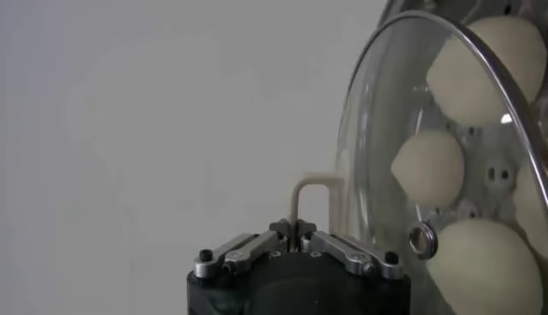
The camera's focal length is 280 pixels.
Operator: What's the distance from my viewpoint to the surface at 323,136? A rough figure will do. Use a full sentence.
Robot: The surface at 323,136 sits 57 cm from the camera.
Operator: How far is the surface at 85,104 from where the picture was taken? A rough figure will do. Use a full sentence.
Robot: The camera is separated from the surface at 85,104 by 57 cm.
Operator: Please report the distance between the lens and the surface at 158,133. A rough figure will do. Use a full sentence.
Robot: In camera coordinates, the surface at 158,133 has a depth of 57 cm.
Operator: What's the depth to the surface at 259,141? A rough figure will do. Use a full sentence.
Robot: The estimated depth of the surface at 259,141 from the camera is 56 cm.
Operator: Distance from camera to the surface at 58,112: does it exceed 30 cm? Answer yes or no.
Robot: Yes.
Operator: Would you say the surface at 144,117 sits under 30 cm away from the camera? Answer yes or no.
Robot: No.
